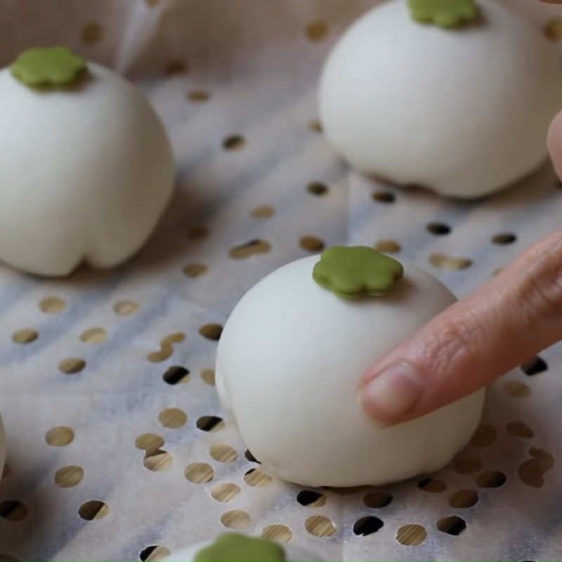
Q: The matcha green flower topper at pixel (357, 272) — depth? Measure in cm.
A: 35.5
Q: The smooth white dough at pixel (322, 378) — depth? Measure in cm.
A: 34.9
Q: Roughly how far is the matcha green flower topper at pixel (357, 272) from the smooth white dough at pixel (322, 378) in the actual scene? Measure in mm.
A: 25
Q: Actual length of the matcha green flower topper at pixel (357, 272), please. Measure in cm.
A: 2.0
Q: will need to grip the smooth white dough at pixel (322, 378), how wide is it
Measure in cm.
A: 5.7
